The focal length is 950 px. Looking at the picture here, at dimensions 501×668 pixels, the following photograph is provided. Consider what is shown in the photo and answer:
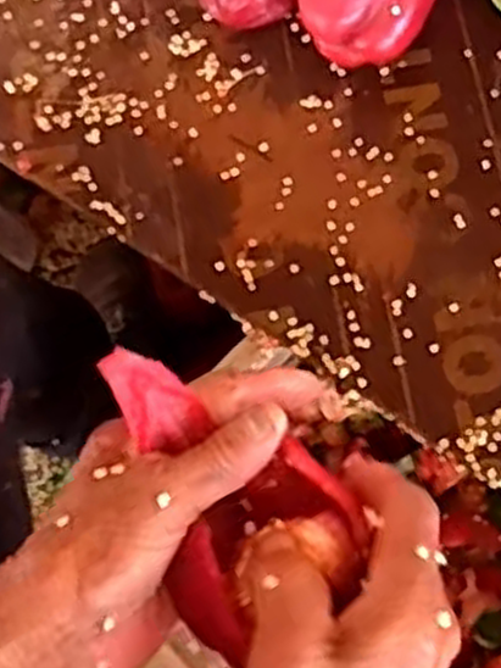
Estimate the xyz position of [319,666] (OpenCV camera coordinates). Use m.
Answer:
(0.020, 0.095, 0.274)

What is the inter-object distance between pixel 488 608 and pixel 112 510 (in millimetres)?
285

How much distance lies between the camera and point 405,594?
28.5 centimetres

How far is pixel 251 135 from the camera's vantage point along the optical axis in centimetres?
49.0

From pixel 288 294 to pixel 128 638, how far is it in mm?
203

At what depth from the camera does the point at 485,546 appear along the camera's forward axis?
1.728 feet

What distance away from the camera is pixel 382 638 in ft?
0.917

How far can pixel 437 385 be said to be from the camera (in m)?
0.445

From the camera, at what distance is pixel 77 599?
0.293 m

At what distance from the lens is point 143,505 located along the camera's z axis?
0.301 m

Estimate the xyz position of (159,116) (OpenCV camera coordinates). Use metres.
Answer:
(-0.047, -0.114, 0.499)

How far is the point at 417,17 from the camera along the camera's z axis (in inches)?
17.94

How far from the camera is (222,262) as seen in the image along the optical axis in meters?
0.475

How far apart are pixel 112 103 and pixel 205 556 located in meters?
0.275

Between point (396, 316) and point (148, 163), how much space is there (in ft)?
0.494

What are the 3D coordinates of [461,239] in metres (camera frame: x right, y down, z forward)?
(0.105, -0.047, 0.461)
